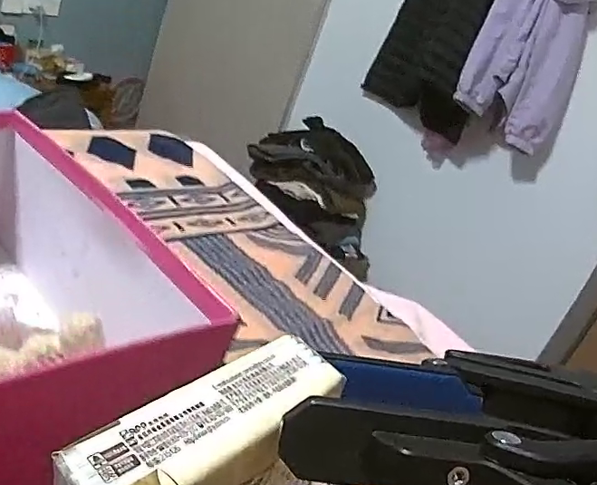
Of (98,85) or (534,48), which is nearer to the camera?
(534,48)

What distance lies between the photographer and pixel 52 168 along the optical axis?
310 mm

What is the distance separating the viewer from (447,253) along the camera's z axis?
1636 mm

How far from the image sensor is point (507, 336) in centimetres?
151.5

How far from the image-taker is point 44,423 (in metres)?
0.167

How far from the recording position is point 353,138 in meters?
1.823

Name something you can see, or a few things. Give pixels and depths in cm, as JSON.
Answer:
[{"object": "yellow tissue pack", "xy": [199, 461], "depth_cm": 10.4}]

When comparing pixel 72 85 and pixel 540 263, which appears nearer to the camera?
pixel 540 263

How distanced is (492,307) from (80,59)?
6.165 ft

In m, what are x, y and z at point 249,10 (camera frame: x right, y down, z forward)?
(-0.143, -0.917, 2.060)

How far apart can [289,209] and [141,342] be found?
1.513 m

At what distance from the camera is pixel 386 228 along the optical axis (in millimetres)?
1766

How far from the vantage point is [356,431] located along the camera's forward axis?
0.362ft

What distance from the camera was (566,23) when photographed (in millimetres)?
1279

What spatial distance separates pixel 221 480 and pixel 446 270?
1.598m

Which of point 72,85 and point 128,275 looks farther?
point 72,85

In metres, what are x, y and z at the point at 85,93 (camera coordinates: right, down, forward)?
(-0.740, -0.581, 1.917)

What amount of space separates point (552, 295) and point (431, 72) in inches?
26.16
